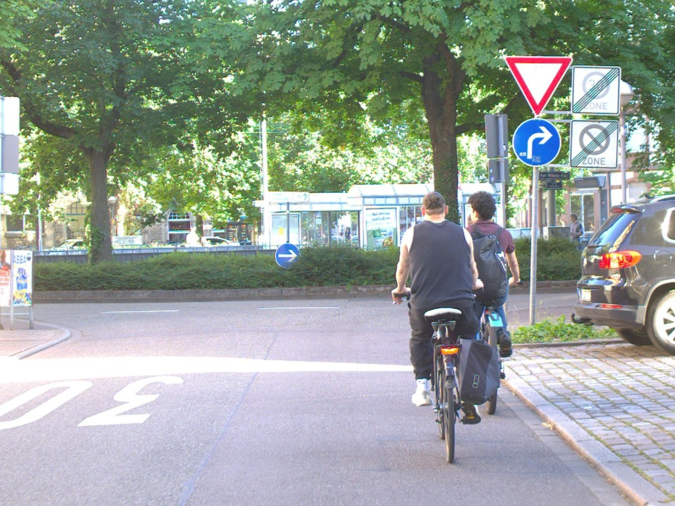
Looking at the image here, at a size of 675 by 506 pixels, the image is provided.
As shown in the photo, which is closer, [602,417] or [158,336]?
[602,417]

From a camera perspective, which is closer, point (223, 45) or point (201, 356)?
point (201, 356)

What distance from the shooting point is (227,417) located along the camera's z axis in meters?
12.4

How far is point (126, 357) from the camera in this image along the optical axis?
1911 centimetres

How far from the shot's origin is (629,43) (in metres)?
39.8

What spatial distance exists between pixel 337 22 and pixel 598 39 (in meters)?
11.0

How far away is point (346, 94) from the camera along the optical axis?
39.7 m

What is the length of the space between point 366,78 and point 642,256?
22133 mm

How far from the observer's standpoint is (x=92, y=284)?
37.4 m

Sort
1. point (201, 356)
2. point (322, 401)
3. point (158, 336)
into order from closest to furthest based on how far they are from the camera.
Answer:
point (322, 401) → point (201, 356) → point (158, 336)

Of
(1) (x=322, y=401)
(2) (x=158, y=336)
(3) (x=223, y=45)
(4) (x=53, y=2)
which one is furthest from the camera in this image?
(3) (x=223, y=45)

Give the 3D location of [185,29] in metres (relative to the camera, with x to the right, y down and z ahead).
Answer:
(-3.59, -5.23, 37.07)

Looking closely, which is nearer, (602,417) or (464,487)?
(464,487)

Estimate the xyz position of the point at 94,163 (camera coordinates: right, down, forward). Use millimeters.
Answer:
(-6358, -2329, 41170)

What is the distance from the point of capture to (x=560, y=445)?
11006mm

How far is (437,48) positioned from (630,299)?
2017cm

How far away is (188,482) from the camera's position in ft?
30.6

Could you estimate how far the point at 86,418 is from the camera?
12.7 meters

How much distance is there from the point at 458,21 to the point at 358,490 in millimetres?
24391

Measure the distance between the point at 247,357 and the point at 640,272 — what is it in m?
4.75

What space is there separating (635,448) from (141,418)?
4090 millimetres

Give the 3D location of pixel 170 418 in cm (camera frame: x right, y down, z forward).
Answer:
(-132, 130, 1240)

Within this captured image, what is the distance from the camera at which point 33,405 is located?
14.0 m
